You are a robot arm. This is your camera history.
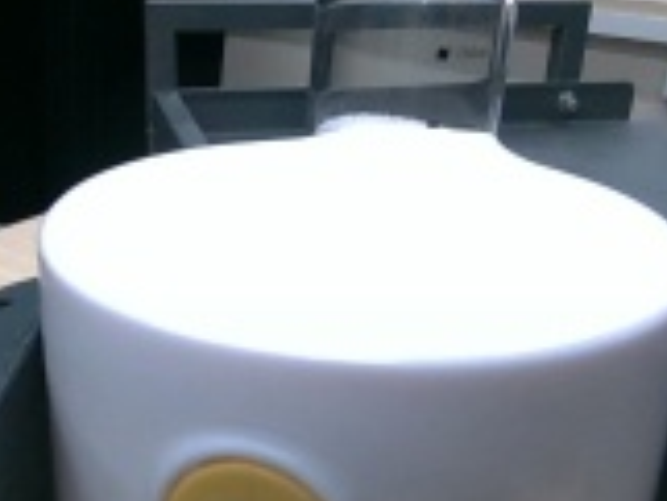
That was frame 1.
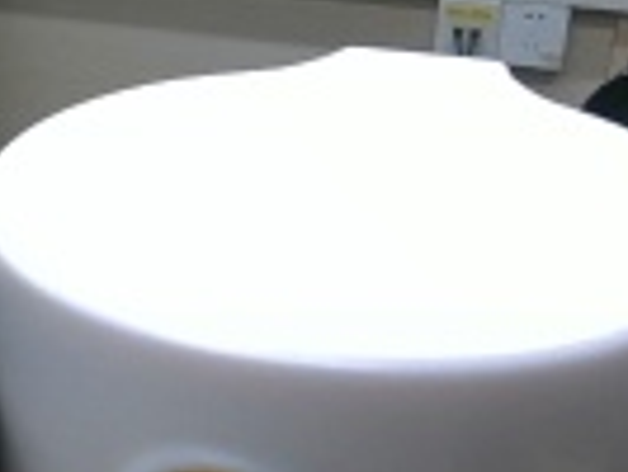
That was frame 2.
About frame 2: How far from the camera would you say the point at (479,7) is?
1454 mm
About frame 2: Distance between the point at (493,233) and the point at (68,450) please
34 mm
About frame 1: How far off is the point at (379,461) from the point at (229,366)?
13 mm
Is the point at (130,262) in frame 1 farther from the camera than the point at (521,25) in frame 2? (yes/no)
no
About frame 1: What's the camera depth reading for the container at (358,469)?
66 mm
